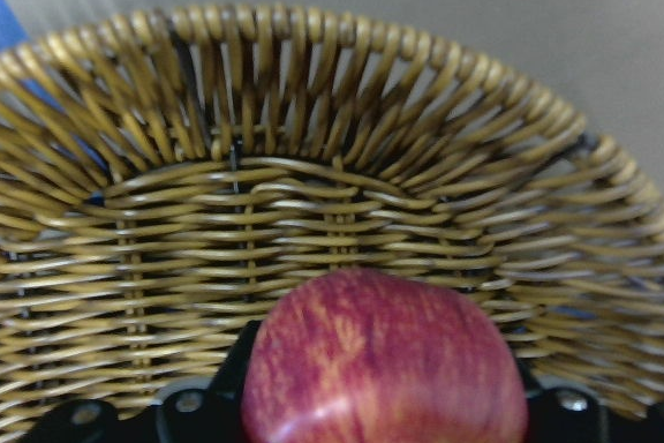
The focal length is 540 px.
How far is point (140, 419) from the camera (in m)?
0.10
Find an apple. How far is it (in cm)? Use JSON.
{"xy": [369, 359], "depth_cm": 10.2}
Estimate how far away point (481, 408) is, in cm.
10.0
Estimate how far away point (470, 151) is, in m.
0.15
